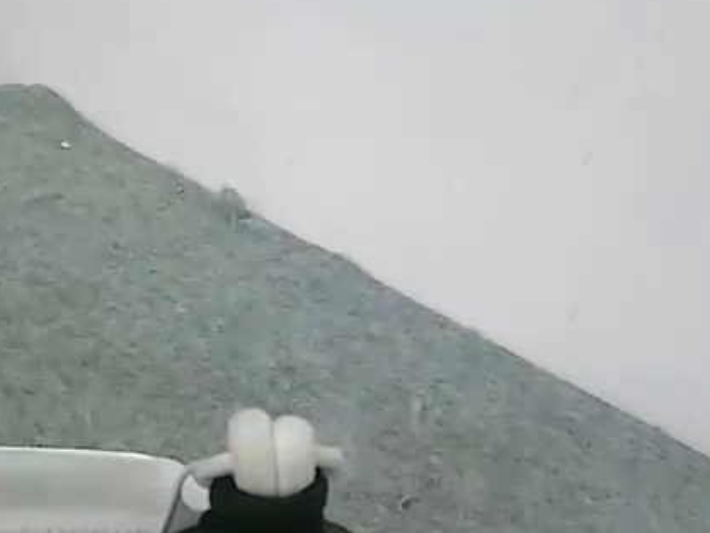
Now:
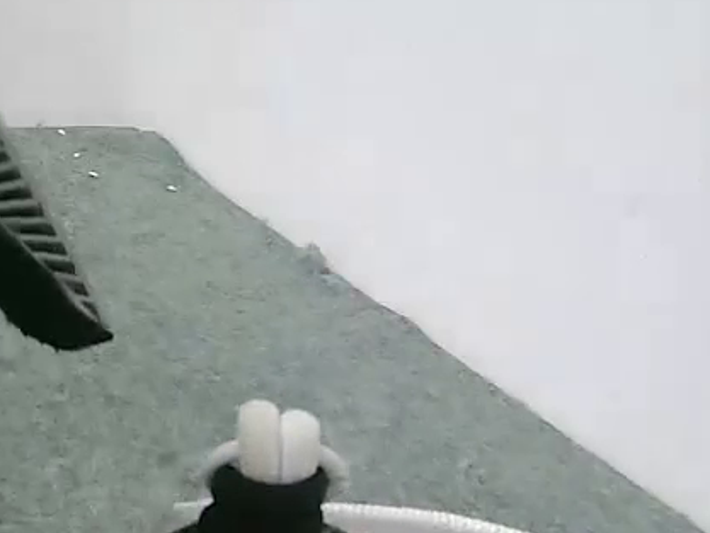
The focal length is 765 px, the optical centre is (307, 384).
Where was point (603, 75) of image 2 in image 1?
out of view
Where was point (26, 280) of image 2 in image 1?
moved
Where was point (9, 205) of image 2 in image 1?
moved
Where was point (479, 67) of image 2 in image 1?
out of view
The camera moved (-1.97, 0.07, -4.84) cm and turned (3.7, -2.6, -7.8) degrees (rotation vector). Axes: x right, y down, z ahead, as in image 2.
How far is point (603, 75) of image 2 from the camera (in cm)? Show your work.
In image 1: out of view, so can't triangulate
Estimated depth: about 45.5 cm
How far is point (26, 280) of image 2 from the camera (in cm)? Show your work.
In image 1: it moved, so can't triangulate
Estimated depth: about 14.6 cm
